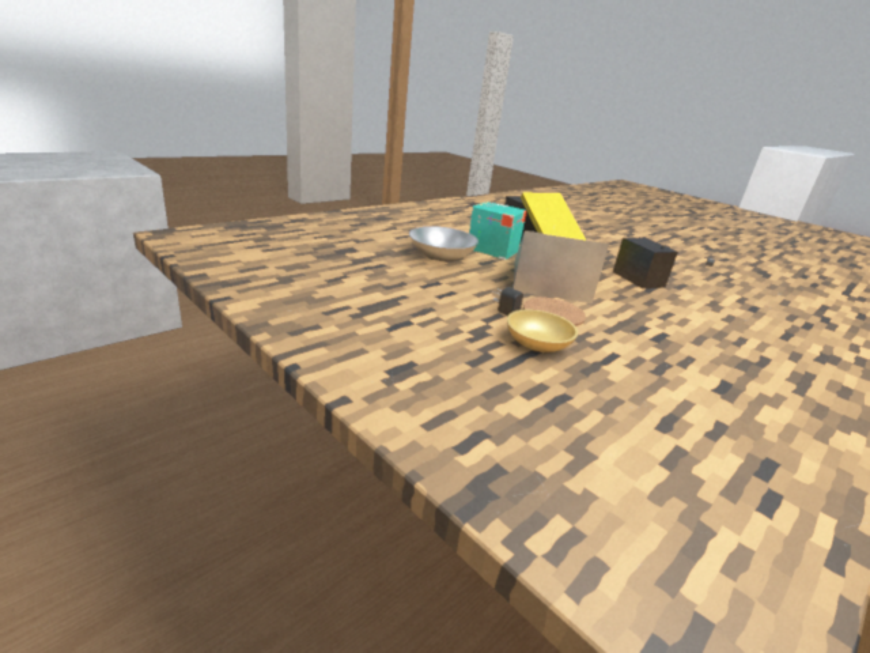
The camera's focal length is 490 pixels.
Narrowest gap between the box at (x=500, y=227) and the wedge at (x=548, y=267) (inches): 0.4 inches
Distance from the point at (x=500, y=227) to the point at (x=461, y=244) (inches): 3.0 inches
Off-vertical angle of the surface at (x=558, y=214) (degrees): 58°
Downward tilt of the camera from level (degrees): 27°
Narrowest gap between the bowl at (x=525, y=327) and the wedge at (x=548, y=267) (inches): 4.6 inches
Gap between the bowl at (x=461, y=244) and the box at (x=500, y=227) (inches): 0.4 inches
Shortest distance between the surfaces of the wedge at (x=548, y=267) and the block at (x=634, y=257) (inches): 2.3 inches
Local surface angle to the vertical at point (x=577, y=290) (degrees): 0°
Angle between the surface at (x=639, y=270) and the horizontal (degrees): 90°
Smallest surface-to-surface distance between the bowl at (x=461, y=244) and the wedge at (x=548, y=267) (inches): 2.7 inches
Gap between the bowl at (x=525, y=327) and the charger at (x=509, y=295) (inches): 0.9 inches
